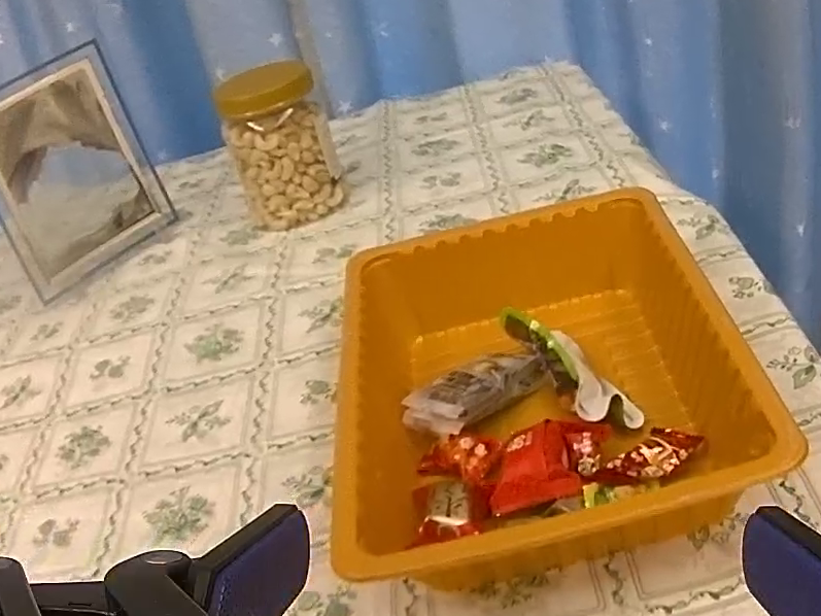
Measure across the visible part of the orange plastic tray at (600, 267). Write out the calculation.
Physical size ≈ 21.4 cm
Edges: (337, 439), (742, 339)
Apparent size = √((742 - 337)² + (439 - 339)²) = 417 px
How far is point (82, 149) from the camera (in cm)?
67.6
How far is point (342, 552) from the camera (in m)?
0.33
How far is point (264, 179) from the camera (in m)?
0.68
